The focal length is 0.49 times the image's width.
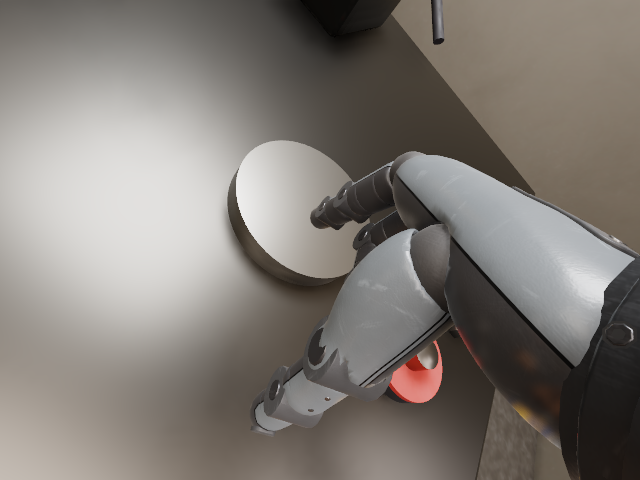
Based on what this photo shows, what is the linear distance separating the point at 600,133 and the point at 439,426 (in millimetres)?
2072

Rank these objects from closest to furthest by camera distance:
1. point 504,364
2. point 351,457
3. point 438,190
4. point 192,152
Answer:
point 504,364
point 438,190
point 351,457
point 192,152

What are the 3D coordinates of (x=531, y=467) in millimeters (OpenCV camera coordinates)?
(1109, 1193, 1702)

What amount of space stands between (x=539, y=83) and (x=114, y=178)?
2.16 m

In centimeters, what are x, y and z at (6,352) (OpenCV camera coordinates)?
(-20.7, 7.4, 21.4)

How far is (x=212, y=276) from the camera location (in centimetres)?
31.0

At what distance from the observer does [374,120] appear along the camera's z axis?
0.59 meters

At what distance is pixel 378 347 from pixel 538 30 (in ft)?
7.22

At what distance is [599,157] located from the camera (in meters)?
1.79

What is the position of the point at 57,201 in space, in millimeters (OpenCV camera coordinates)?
(-215, -32, 266)

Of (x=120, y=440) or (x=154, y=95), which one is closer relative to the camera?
(x=120, y=440)

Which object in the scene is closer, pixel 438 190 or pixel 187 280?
pixel 438 190

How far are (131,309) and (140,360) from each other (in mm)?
41

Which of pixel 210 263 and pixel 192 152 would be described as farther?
pixel 192 152

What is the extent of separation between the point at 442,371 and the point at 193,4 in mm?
605

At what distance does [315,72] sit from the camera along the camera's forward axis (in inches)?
21.65

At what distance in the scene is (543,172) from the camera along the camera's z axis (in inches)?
77.72

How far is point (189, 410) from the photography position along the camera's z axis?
0.842ft

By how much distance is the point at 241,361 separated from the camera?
0.29 metres

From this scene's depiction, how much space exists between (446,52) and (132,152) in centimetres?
210.9

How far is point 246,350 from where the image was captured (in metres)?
0.30

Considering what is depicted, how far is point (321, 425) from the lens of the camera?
30.9 cm

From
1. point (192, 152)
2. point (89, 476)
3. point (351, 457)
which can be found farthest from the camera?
point (192, 152)
